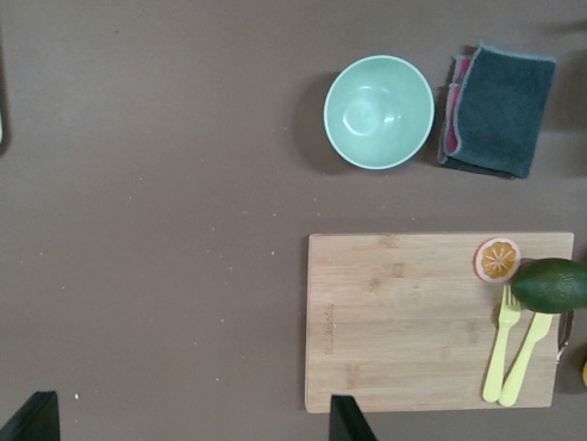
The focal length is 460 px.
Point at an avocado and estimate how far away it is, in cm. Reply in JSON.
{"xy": [548, 284], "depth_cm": 51.9}
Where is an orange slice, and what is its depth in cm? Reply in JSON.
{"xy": [497, 256], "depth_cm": 56.4}
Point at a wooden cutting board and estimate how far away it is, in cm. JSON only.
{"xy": [401, 322], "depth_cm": 58.2}
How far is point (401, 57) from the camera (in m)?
0.54
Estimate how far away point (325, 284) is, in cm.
57.2
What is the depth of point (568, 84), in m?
0.54
